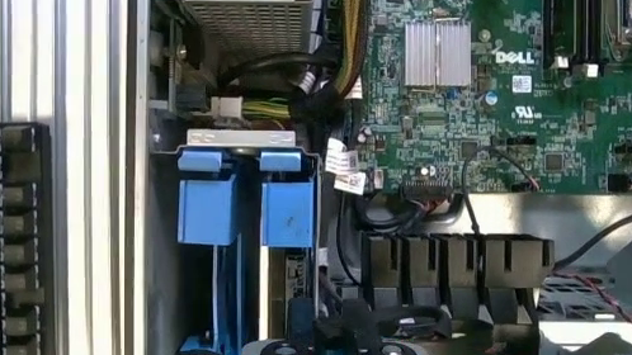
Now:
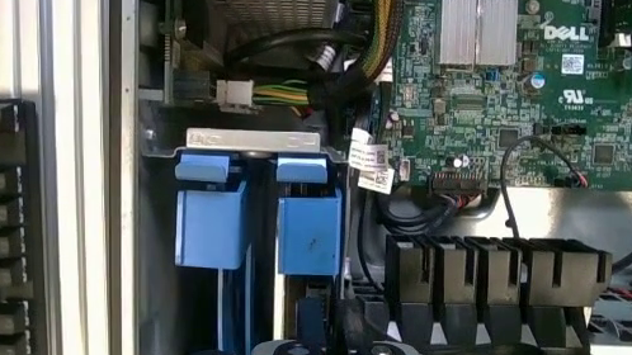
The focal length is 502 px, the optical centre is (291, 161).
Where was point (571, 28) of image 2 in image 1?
[519, 53]
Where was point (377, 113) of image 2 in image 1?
[349, 123]
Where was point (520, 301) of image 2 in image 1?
[477, 284]
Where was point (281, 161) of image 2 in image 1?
[263, 154]
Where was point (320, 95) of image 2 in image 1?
[300, 110]
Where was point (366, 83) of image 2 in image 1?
[338, 98]
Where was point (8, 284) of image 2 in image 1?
[22, 289]
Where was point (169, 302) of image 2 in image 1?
[171, 285]
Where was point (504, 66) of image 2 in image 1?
[462, 86]
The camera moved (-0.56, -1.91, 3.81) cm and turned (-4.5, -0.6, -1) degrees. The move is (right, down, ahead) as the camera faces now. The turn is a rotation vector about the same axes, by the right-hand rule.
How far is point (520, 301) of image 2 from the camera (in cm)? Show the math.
Same point in image 1: (477, 284)
Lens distortion: small
Without the rotation = (477, 284) rotated by (4.5, 0.6, 1) degrees = (478, 247)
Disparity in y = 247 - 301 = -54 px
Pixels from centre = 247 - 161 = 86 px
Depth = (focal length * move down - pixels from centre * move ahead) / disparity = (502 * (-1.91) - 86 * 3.81) / (-54) = (-958.82 - 327.66) / (-54) = -1286.48 / (-54) = 23.8 cm
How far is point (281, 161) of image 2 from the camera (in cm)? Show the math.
Same point in image 1: (263, 154)
Lens distortion: small
Without the rotation = (263, 154) rotated by (4.5, 0.6, 1) degrees = (269, 114)
Disparity in y = 114 - 161 = -47 px
Pixels from centre = 114 - 161 = -47 px
Depth = (focal length * move down - pixels from centre * move ahead) / disparity = (502 * (-1.91) - (-47) * 3.81) / (-47) = (-958.82 - (-179.07)) / (-47) = -779.75 / (-47) = 16.6 cm
